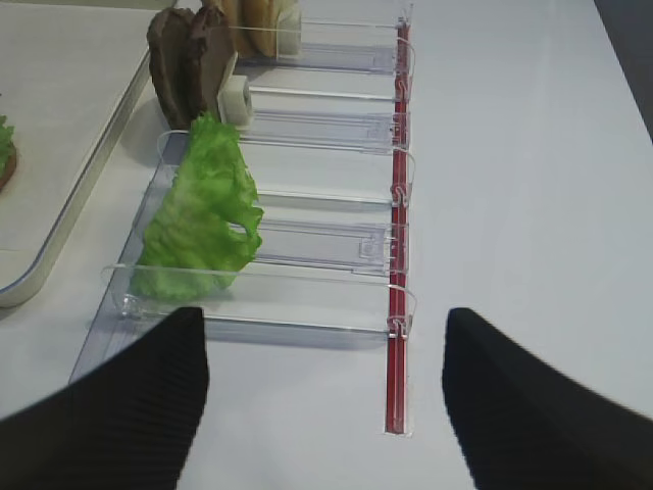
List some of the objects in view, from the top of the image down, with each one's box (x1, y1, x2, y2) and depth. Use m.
1. white tray: [0, 2, 152, 307]; 0.444 m
2. dark brown bread slice: [185, 6, 236, 119]; 0.344 m
3. dark brown bread slice: [147, 8, 194, 130]; 0.341 m
4. green lettuce leaf: [131, 114, 263, 302]; 0.285 m
5. green lettuce leaf: [0, 115, 14, 176]; 0.376 m
6. dark brown bread slice: [0, 144, 17, 191]; 0.371 m

